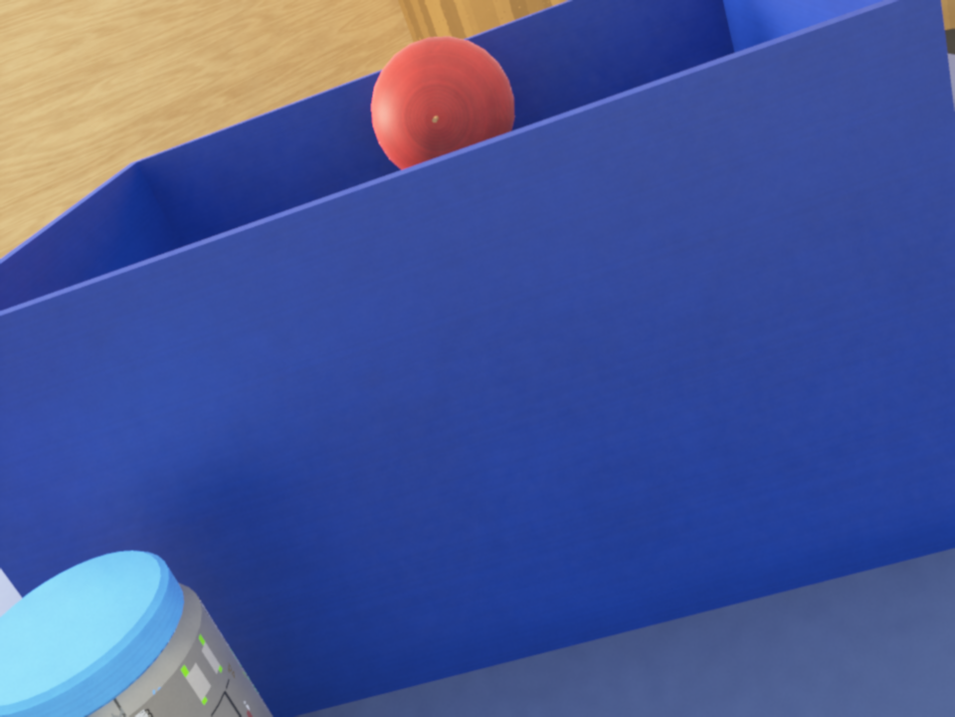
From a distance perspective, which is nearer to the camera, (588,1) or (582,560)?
(582,560)

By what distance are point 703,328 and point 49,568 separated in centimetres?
28.6

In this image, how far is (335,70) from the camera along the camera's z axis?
14.778 ft

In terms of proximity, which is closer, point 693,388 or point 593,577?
point 693,388

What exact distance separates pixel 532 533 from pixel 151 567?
0.147 meters

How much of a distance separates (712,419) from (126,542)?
24.3 centimetres

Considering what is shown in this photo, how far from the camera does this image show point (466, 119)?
0.499 metres

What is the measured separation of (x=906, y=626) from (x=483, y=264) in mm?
213

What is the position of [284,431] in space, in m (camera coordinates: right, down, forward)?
(-0.075, 0.028, 0.357)

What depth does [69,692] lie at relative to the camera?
0.278m

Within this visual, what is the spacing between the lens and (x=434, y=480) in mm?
366

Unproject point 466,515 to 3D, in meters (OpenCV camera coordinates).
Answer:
(-0.005, 0.064, 0.374)

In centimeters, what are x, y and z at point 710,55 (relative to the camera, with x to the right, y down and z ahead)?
(14.5, -18.9, 57.3)

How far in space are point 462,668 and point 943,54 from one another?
1.001ft

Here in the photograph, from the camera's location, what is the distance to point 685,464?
14.23 inches

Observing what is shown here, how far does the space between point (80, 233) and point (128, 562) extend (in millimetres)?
254

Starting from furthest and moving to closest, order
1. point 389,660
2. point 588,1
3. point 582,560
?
point 588,1
point 389,660
point 582,560

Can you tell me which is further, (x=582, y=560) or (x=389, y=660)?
(x=389, y=660)

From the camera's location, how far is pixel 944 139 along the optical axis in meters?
0.304

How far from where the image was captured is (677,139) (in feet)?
1.000

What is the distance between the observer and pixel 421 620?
399mm

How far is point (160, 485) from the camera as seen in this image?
36.9 cm

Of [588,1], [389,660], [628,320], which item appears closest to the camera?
[628,320]
